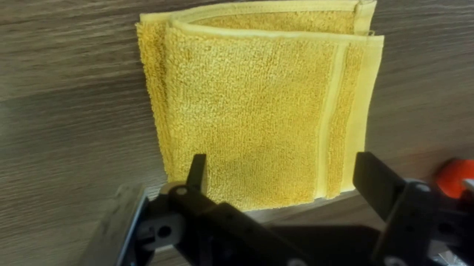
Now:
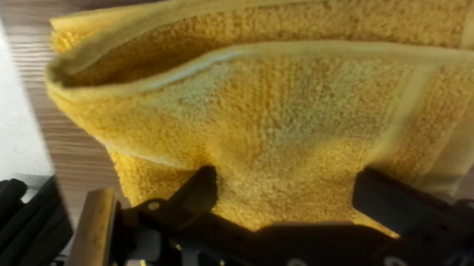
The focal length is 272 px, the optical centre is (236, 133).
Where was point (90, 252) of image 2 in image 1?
on the gripper
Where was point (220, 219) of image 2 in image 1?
on the gripper
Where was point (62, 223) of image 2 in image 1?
out of view
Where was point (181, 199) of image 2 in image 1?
on the gripper
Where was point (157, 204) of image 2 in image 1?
on the gripper
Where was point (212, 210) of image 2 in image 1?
on the gripper
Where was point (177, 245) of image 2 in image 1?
on the gripper
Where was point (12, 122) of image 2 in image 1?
out of view
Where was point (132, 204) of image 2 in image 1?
on the gripper
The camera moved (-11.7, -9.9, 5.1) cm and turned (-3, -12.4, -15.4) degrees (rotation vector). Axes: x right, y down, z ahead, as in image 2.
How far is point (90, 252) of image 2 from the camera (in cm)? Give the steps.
Same point in image 1: it moves with the camera, so can't triangulate
Depth by eye ~ 7.9 cm
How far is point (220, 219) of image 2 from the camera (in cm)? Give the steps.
Same point in image 1: it moves with the camera, so can't triangulate
Depth by eye ~ 9.1 cm
